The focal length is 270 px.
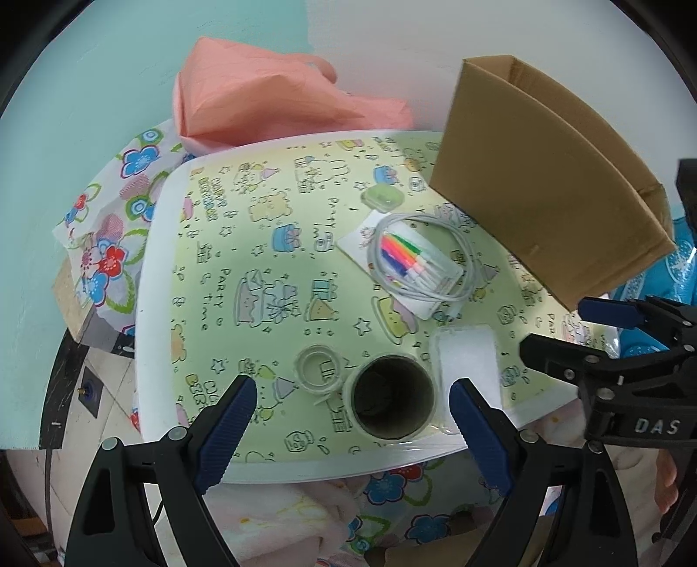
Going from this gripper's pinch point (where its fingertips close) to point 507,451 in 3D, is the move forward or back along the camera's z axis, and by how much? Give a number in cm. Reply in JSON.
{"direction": "back", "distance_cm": 7.2}

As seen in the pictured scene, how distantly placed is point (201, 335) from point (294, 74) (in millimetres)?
287

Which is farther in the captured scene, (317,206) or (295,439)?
(317,206)

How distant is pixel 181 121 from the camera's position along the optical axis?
0.215 meters

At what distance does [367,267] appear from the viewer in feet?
0.788

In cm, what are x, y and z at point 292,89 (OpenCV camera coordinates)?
(-6.1, -22.9, 22.4)

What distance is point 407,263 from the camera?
0.240 metres

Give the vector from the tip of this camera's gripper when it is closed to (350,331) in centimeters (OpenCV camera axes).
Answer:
(0.2, -0.6, 9.2)

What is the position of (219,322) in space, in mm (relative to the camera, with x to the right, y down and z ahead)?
(-113, 22, 216)

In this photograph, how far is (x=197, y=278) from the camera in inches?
8.91

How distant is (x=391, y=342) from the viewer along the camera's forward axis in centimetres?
22.1

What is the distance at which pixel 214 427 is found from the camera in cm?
7.1

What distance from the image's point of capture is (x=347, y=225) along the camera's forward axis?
25.5cm

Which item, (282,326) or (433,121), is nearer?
(282,326)

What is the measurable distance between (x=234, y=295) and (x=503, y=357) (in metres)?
0.254

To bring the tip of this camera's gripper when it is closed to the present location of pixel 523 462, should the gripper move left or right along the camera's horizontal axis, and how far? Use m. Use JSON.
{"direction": "right", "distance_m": 0.051}

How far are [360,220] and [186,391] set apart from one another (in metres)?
0.230

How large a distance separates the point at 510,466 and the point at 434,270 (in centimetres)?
20.2

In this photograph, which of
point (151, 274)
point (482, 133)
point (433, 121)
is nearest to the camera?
point (482, 133)

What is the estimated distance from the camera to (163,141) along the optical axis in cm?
30.3

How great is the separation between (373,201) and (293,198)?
0.271 ft

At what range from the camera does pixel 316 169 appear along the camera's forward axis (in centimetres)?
27.5

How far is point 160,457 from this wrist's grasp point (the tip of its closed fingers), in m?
0.095

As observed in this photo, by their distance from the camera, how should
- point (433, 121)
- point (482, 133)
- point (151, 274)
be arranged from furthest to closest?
point (433, 121), point (151, 274), point (482, 133)

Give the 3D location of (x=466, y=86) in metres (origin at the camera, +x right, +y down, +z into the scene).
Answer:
(0.092, -0.164, 0.144)

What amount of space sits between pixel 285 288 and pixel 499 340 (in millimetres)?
201
